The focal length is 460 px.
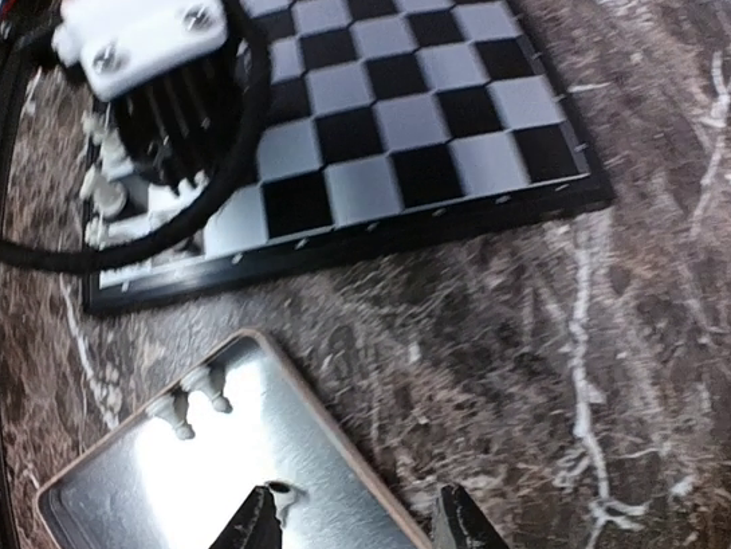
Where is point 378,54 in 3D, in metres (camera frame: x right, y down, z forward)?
(0.008, -0.123, 0.237)

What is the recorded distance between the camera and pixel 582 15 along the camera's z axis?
25.8 centimetres

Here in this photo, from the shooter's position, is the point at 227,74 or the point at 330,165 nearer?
the point at 227,74

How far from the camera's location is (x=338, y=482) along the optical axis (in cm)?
19.5

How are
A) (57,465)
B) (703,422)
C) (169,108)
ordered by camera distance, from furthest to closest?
(57,465), (703,422), (169,108)

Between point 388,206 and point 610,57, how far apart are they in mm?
188

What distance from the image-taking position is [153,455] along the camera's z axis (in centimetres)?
20.3

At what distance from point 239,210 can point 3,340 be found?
0.607 feet

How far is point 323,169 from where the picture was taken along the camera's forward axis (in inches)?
8.67

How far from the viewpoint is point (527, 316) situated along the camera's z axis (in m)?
0.210

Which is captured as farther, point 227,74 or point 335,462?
point 335,462

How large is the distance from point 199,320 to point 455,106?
17.1 centimetres

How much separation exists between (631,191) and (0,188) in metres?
0.418

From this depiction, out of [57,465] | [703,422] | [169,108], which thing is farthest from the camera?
[57,465]

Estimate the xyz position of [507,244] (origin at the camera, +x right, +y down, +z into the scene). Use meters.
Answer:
(0.070, -0.015, 0.220)

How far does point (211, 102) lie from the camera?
0.097 metres

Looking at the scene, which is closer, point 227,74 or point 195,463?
point 227,74

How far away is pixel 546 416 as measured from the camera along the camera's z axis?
196 mm

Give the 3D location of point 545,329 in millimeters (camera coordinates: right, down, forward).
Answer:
(86, 26, 207)

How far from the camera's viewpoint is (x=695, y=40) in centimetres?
24.8

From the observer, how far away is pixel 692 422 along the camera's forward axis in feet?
0.612

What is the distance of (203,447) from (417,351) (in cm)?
11.4

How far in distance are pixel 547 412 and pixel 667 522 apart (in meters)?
0.093
